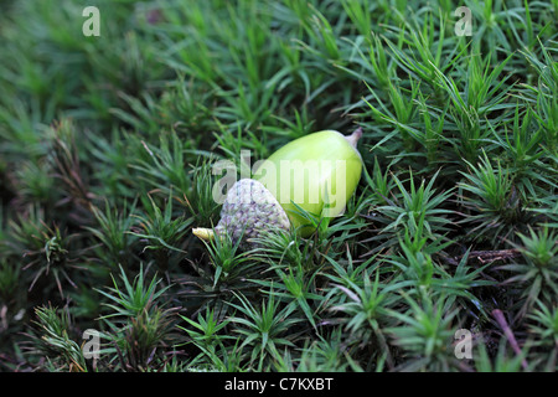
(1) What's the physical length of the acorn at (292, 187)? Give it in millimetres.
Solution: about 36 mm
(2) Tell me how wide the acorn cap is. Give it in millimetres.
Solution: about 17 mm
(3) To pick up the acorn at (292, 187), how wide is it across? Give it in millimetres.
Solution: about 16 mm
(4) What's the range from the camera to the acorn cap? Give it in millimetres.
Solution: about 148 mm
